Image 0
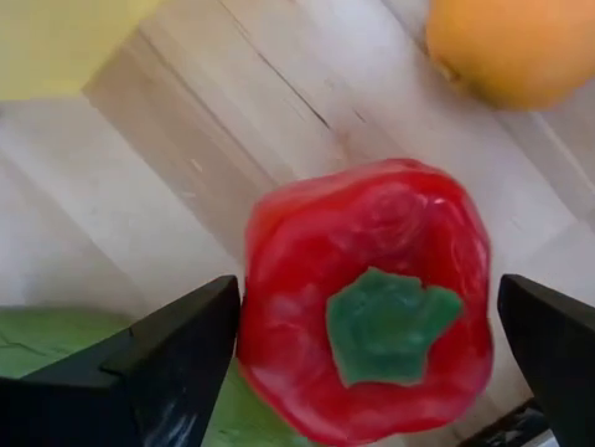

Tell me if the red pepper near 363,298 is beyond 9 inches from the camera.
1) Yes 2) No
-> 2)
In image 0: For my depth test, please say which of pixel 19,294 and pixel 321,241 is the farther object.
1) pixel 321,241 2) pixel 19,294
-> 2)
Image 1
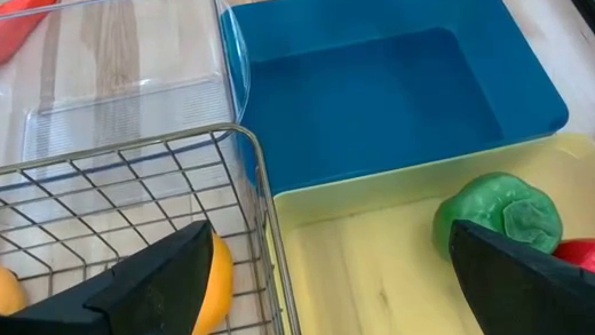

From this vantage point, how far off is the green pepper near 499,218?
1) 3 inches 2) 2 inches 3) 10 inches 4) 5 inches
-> 3)
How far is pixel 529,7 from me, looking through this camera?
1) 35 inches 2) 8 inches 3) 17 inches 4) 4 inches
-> 3)
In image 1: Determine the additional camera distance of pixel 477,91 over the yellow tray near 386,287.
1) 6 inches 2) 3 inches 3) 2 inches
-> 2)
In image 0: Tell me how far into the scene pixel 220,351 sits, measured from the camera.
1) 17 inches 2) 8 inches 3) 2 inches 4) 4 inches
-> 4)
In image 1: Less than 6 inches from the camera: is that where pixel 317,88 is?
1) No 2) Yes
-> 1)
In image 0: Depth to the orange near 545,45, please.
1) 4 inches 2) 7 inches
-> 1)
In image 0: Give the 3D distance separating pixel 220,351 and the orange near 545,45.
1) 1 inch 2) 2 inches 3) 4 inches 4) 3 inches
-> 3)
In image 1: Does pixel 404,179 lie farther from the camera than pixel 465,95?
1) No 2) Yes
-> 1)
